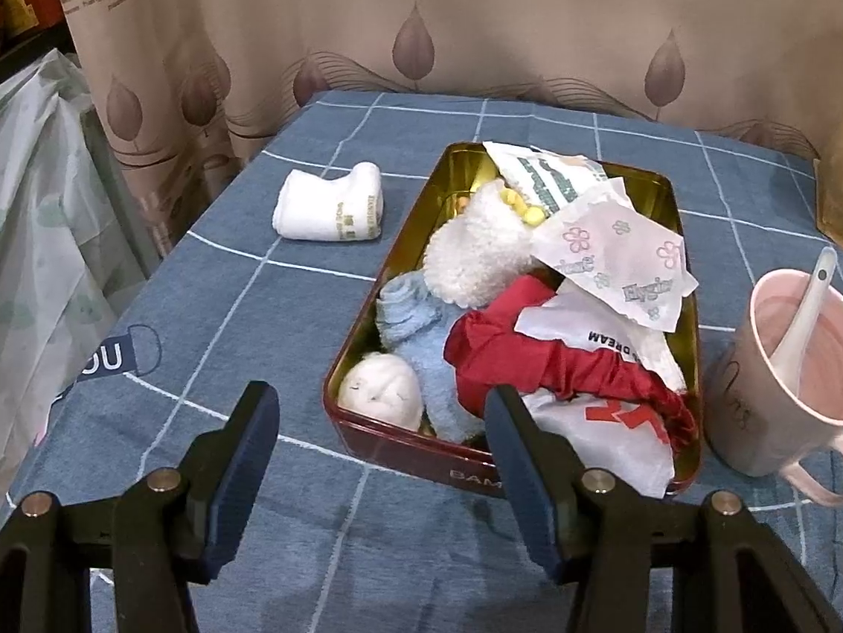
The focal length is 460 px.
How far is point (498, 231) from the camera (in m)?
0.209
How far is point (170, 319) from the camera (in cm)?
29.7
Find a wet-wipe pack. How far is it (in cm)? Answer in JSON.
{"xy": [609, 249], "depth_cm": 19.8}
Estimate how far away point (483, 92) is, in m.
0.482
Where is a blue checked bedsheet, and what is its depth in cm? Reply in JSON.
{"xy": [373, 592], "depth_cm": 17.0}
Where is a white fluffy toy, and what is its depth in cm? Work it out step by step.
Pixel: (477, 252)
Edge pixels: (437, 296), (520, 214)
Size in the image = √((520 - 437)² + (296 - 214)²) = 117 px
Physical size ≈ 5.8 cm
Distance from the camera = focal length · physical size / size in the image = 460 · 5.8 / 117 = 22.8 cm
